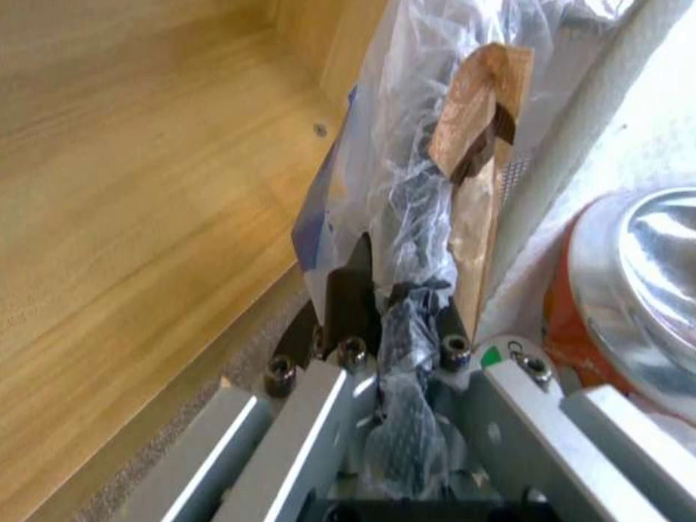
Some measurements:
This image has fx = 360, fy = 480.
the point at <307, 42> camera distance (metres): 0.38
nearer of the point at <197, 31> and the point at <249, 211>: point at <249, 211>
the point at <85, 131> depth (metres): 0.27
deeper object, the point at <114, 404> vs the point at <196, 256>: point at <196, 256>
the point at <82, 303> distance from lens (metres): 0.22
